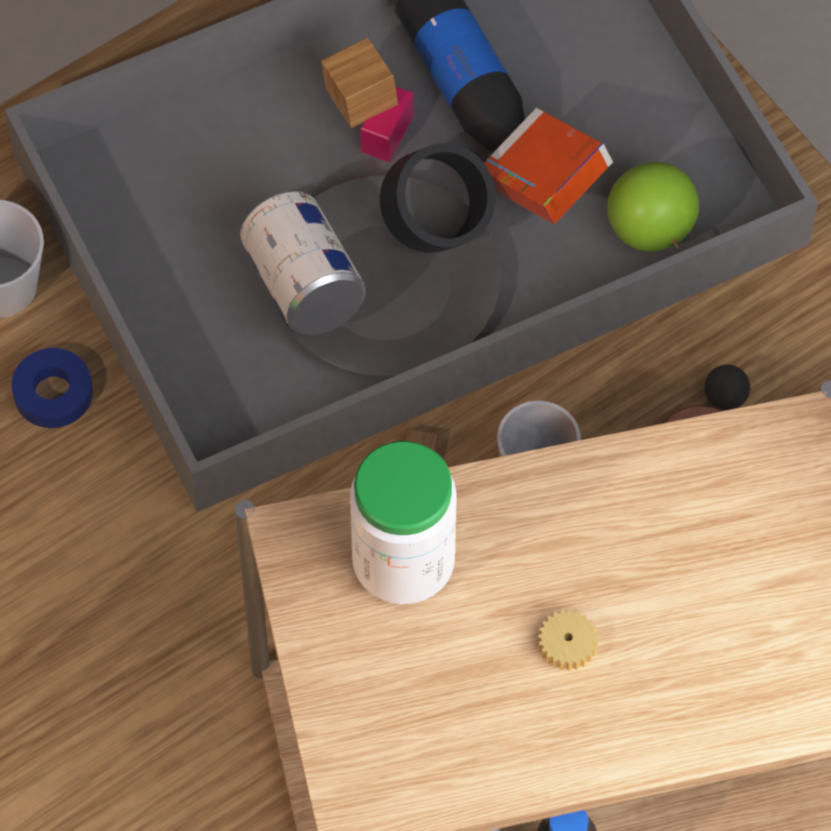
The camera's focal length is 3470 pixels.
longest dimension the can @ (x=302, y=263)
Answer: Roughly 0.13 metres
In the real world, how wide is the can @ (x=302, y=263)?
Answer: Roughly 0.07 metres
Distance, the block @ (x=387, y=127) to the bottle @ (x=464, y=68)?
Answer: Roughly 0.09 metres
